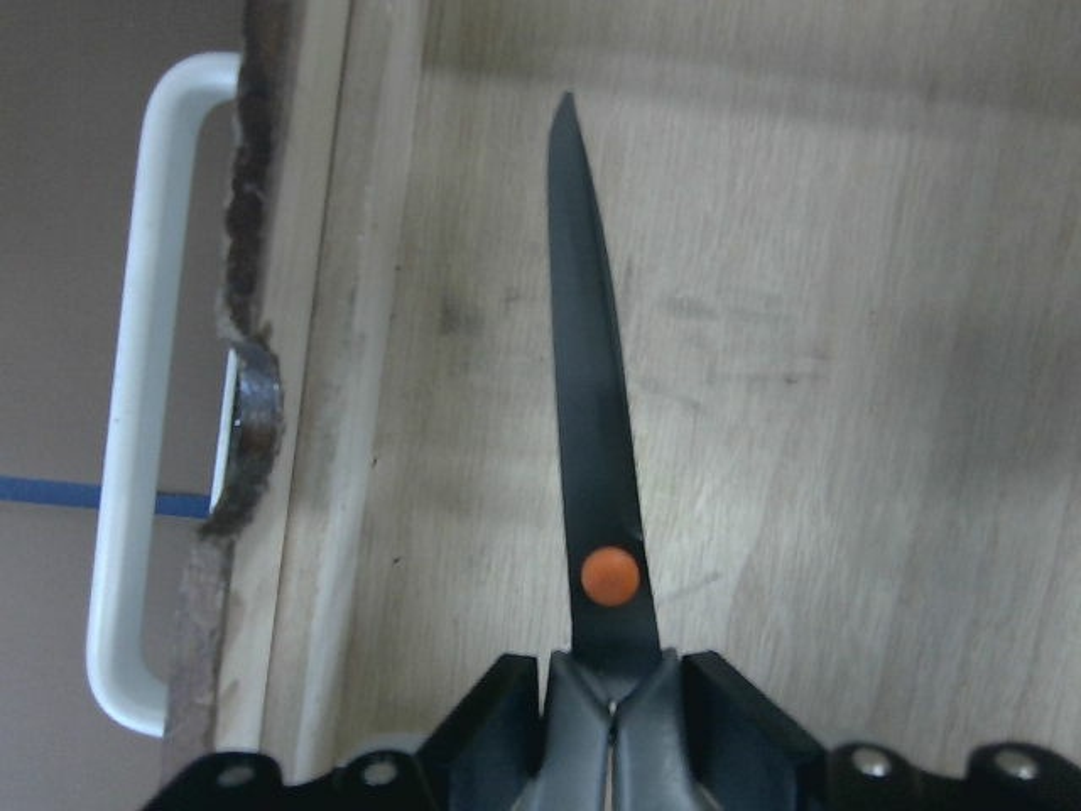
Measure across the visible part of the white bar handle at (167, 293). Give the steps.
True span ≈ 16.4 cm
Endpoints: (119, 722), (194, 56)
Span in pixels = √((194 − 119)² + (722 − 56)²) = 670 px
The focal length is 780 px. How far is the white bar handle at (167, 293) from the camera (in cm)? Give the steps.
Distance = focal length × true span / span in pixels = 780 × 16.4 / 670 = 19.1 cm
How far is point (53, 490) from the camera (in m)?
0.320
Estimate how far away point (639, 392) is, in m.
0.224
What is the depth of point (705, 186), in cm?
21.9
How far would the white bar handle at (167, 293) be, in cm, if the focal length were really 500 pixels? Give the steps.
Distance = focal length × true span / span in pixels = 500 × 16.4 / 670 = 12.2 cm
